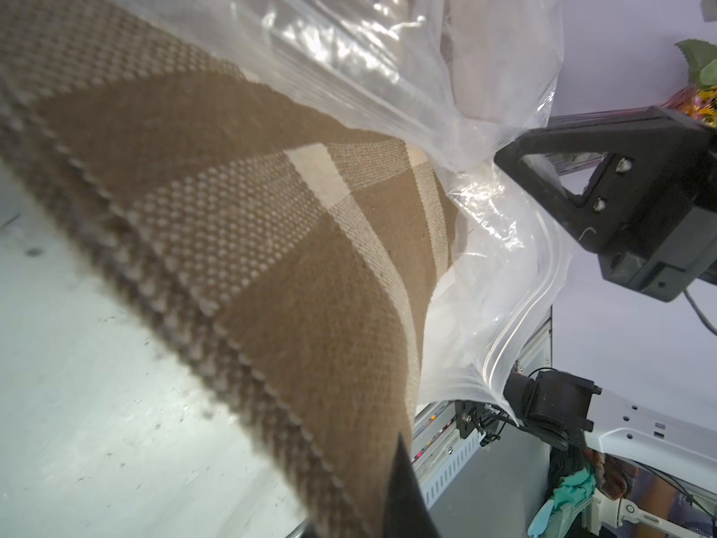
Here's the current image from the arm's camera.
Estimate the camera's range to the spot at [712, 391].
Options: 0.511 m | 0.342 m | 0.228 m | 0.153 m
0.511 m
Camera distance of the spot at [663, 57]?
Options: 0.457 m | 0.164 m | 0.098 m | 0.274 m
0.457 m
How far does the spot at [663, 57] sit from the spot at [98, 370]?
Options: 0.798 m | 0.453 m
0.798 m
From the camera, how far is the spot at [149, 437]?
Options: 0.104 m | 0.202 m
0.202 m
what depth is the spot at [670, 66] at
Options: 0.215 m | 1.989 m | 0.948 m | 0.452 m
0.452 m
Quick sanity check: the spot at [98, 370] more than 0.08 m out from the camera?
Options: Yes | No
Yes
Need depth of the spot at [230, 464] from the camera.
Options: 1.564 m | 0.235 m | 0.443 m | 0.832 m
0.235 m
